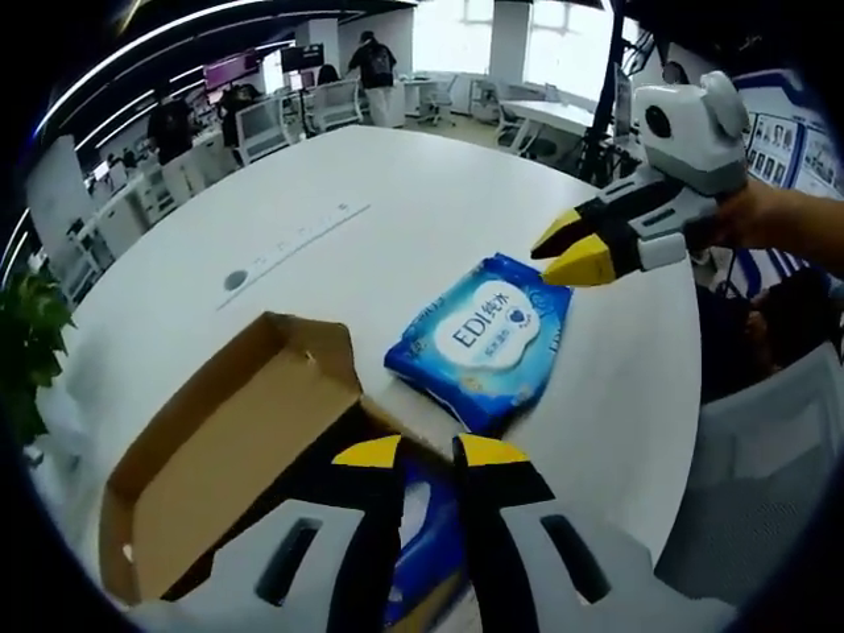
From the image, the width of the blue soft wipes pack is estimated at 11.9 centimeters.
In camera coordinates, the white round table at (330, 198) has a depth of 45.8 centimeters.
In this image, the depth of the blue soft wipes pack is roughly 23.3 centimeters.
